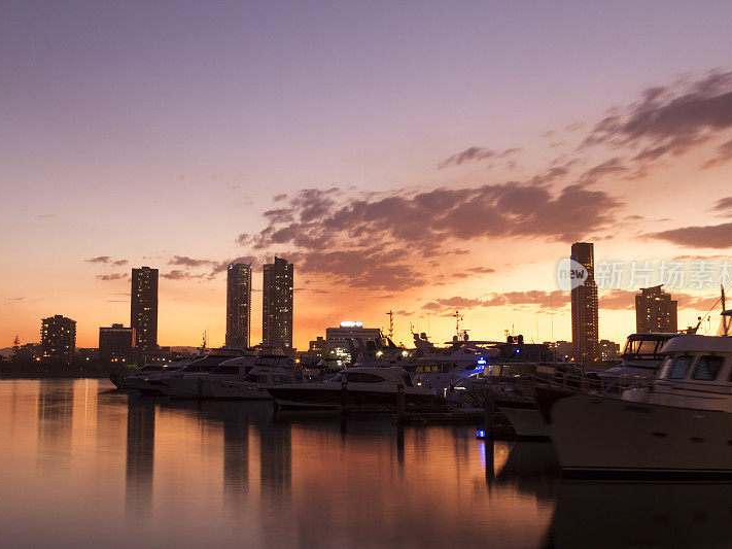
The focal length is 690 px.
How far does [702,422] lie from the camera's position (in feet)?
56.9

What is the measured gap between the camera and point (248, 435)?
31.5 m

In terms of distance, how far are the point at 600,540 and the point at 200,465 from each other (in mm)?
13689

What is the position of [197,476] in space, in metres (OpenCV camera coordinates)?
(-4.97, 5.95, 20.40)

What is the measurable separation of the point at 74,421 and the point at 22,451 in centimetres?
1329

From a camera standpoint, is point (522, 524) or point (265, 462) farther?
point (265, 462)

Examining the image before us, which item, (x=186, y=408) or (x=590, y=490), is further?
(x=186, y=408)

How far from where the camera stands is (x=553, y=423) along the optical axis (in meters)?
18.3

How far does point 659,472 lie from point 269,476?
1079cm

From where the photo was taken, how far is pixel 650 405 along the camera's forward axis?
17.2 meters

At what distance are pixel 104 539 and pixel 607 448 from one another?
1213cm

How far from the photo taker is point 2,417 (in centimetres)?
4250

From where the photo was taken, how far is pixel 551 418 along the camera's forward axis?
720 inches

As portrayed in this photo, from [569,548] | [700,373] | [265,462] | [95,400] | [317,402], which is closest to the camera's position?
[569,548]

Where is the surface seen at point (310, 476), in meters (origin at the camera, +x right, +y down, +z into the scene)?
(-1.66, 6.04, 20.69)

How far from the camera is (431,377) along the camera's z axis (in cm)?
4948

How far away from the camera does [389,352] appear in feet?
185

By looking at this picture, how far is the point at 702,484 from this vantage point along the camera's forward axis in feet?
58.0

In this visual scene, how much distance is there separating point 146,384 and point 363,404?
96.5ft

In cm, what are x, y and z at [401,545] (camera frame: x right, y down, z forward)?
(65, 503, 1281)

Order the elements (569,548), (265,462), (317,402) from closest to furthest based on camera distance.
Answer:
(569,548) < (265,462) < (317,402)

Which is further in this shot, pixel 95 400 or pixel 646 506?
pixel 95 400

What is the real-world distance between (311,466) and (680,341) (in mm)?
11933
